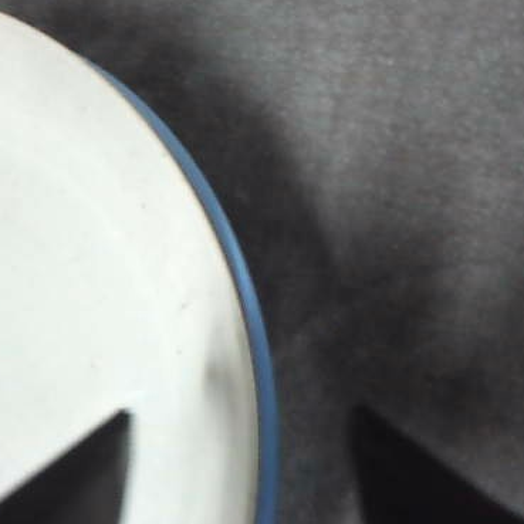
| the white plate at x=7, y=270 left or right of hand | left |
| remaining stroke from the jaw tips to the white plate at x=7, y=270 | 0.05 metres |
